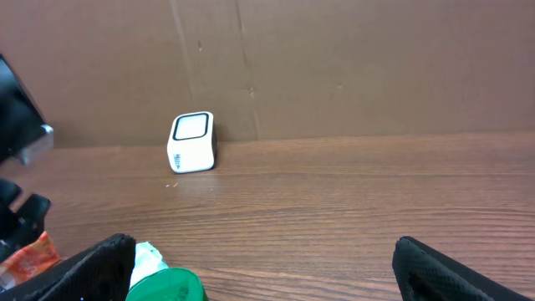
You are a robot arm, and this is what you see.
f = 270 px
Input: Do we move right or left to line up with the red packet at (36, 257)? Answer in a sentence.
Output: I'd say left.
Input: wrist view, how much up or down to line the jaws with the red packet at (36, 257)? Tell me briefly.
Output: 19.9 cm down relative to the gripper axis.
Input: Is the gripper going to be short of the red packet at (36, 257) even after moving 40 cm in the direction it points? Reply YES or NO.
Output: NO.
